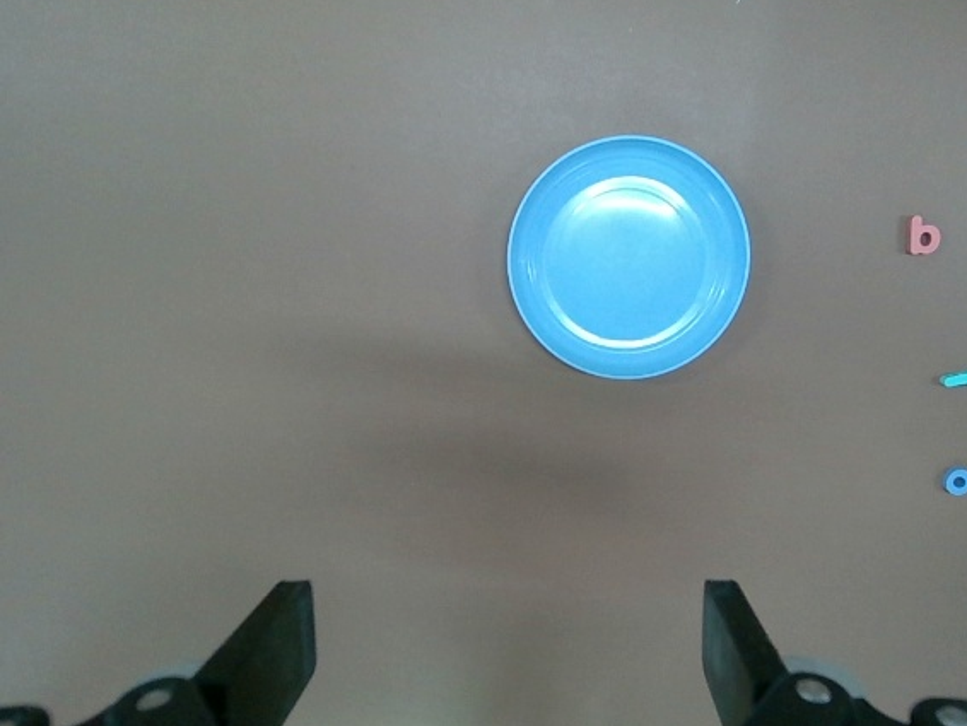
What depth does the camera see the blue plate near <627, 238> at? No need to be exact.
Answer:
55 cm
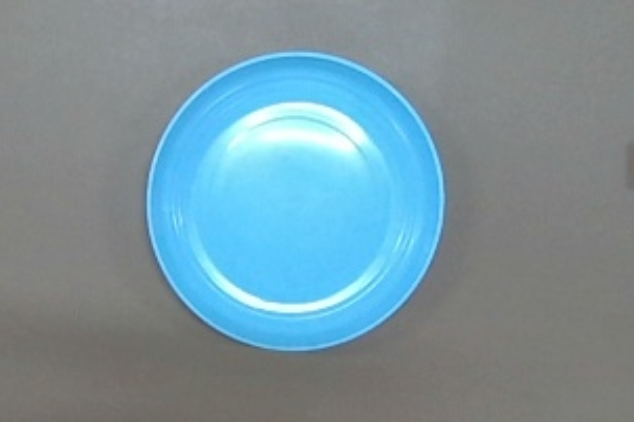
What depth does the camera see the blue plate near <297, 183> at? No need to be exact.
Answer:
55 cm
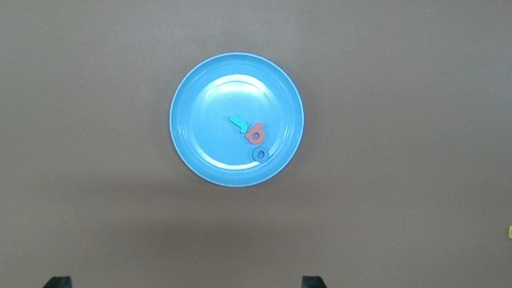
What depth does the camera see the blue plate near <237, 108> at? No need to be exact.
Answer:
59 cm
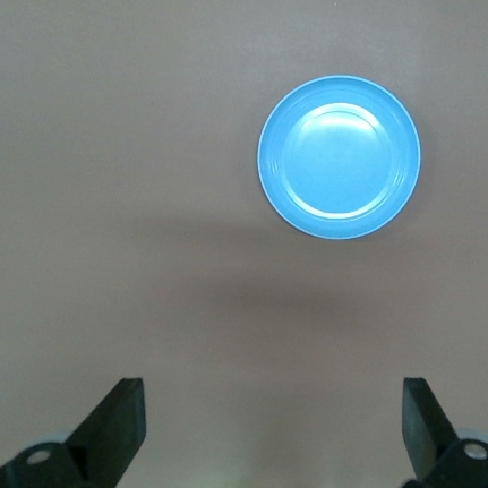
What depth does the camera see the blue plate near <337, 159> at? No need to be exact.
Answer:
55 cm
